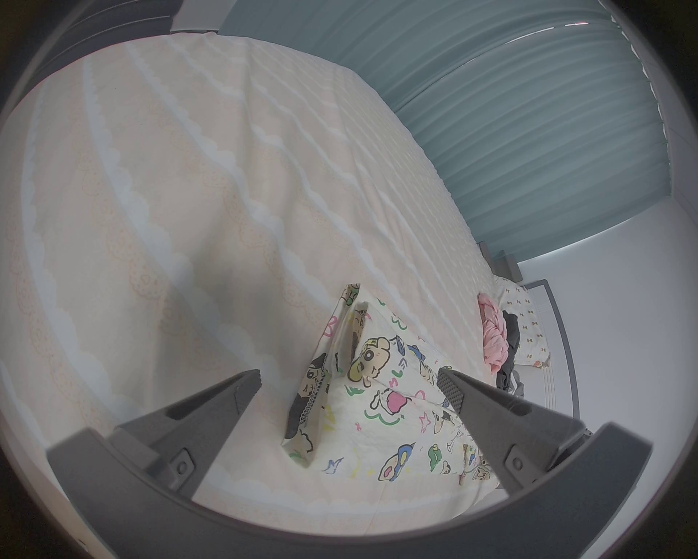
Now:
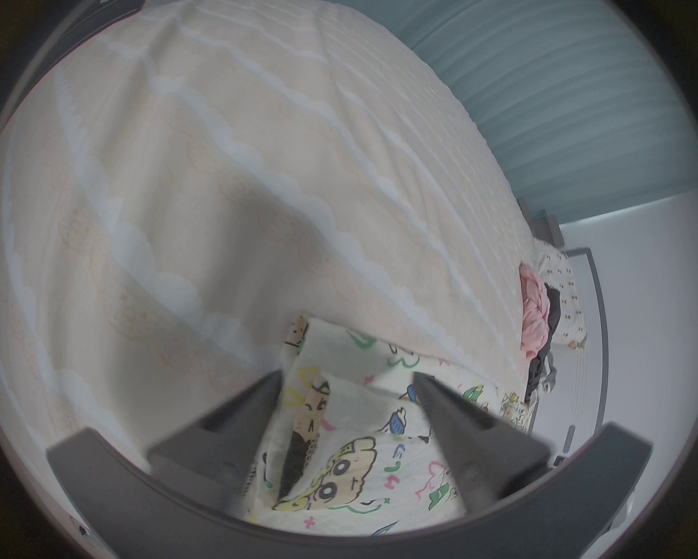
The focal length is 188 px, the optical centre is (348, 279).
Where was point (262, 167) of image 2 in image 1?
[328, 209]
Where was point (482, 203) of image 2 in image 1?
[442, 244]
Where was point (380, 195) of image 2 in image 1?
[380, 233]
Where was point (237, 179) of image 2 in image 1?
[318, 212]
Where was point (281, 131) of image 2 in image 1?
[332, 189]
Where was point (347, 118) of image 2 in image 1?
[361, 184]
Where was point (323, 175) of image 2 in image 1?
[354, 218]
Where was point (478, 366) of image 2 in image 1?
[447, 355]
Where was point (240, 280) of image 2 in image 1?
[322, 262]
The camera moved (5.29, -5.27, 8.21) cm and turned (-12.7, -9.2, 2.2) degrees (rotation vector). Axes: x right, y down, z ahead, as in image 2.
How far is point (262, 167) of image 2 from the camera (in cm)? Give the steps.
In image 1: (328, 209)
Lens distortion: too large to triangulate
Depth by eye ≈ 9.2 cm
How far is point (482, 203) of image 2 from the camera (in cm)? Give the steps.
In image 1: (442, 244)
Lens distortion: too large to triangulate
Depth by eye ≈ 32.0 cm
